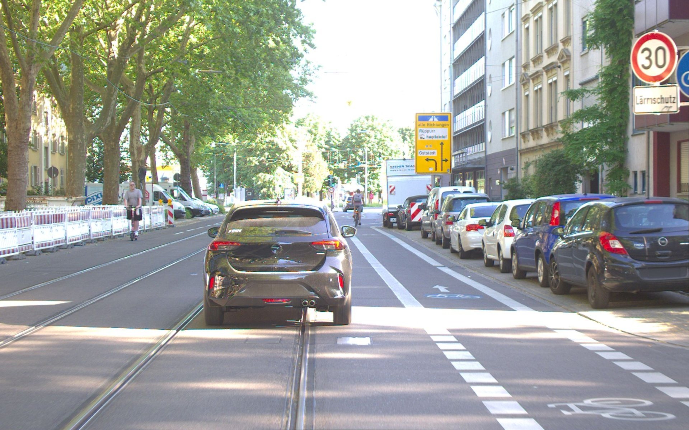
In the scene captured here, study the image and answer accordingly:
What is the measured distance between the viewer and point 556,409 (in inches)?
342

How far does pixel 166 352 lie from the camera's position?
12.0 meters

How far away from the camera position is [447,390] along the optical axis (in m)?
9.49

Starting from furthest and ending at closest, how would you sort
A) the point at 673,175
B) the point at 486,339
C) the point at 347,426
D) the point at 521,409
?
the point at 673,175, the point at 486,339, the point at 521,409, the point at 347,426

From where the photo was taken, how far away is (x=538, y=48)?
61.9 metres

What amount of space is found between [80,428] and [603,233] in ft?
33.6

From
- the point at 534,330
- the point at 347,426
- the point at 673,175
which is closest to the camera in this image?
the point at 347,426

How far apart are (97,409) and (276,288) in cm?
466

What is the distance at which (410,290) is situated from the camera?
19.4 metres

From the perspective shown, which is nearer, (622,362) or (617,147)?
(622,362)

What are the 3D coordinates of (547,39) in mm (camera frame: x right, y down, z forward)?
(9884, -8180, 59245)

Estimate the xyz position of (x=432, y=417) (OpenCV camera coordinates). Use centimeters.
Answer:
(62, 140, 836)

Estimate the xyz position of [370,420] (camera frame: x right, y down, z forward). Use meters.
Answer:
(0.19, 1.41, 8.31)

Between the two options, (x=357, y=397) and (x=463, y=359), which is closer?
(x=357, y=397)

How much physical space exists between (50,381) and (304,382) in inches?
80.1

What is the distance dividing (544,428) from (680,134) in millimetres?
31224

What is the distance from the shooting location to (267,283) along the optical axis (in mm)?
13156

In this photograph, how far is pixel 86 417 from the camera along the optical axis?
331 inches

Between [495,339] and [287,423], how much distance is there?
5.20 meters

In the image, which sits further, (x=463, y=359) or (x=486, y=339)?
(x=486, y=339)

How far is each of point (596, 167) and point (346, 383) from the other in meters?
36.0

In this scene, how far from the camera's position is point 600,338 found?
13234 millimetres

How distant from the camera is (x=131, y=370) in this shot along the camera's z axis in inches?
412
